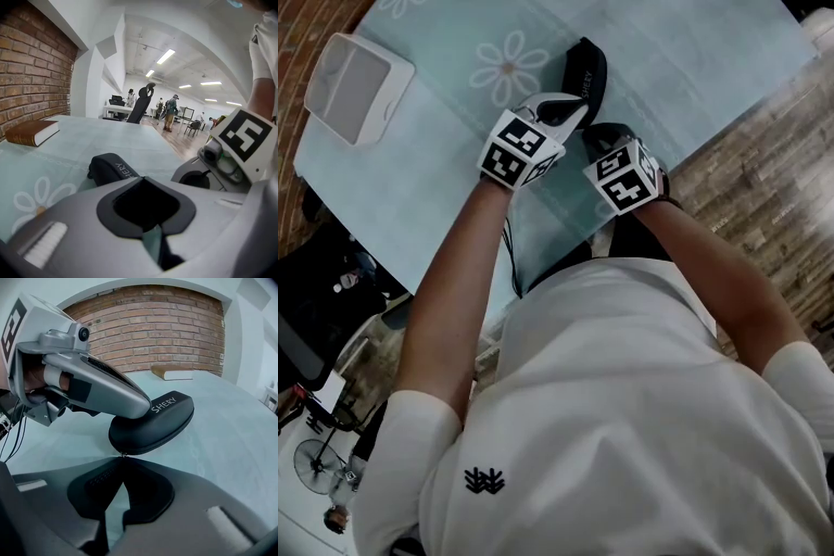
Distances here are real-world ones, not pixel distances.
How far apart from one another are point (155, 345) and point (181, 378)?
0.383 meters

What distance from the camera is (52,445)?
134 millimetres

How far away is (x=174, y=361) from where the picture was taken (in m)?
0.623

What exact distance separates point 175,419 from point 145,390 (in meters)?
0.222

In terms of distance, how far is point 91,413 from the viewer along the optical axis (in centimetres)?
12.4

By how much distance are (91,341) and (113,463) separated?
82.1cm

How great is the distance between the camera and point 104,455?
0.127 m

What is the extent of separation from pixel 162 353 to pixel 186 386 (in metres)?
0.443

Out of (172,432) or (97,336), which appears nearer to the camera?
(172,432)

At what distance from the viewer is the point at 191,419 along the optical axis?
179 mm

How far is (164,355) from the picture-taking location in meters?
0.595

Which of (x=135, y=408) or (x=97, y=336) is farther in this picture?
(x=97, y=336)

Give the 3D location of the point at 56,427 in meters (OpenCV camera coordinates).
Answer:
(-0.225, 0.032, 0.179)

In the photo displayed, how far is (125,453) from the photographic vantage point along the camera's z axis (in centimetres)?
10.1

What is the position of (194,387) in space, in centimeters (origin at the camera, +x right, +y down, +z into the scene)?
(23.0, -12.0, 32.6)

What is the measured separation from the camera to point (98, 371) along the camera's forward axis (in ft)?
0.260

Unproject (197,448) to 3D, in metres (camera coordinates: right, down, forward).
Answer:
(0.095, 0.051, 0.128)

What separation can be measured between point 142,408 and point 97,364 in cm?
9.2

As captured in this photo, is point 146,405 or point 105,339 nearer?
point 146,405

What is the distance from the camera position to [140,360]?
2.006ft

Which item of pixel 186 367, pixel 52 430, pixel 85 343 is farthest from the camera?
pixel 186 367

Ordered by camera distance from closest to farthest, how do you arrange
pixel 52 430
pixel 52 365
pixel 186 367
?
pixel 52 365, pixel 52 430, pixel 186 367

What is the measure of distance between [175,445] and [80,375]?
0.516ft
